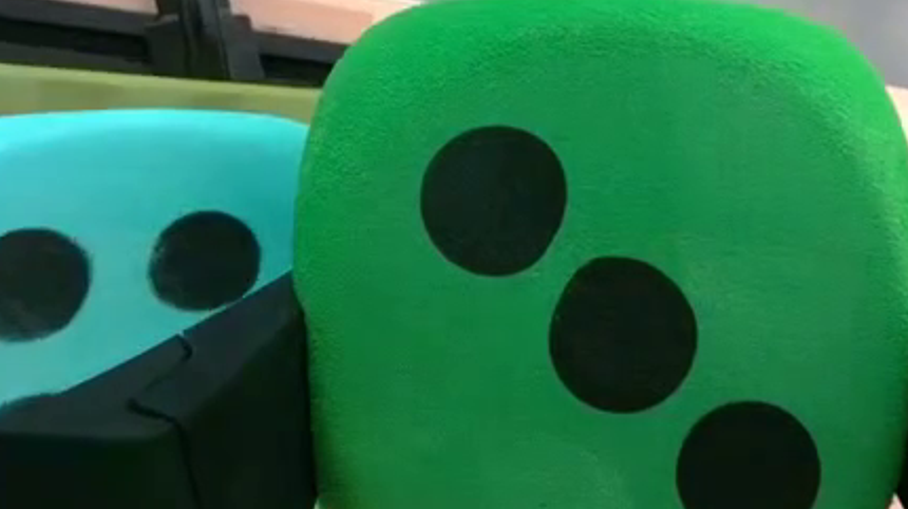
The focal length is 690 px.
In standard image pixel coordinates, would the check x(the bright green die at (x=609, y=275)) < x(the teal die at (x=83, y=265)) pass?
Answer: no
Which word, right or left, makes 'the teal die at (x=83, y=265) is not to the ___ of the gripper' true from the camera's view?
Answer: right
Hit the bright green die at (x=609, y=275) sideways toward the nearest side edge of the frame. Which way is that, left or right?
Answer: right
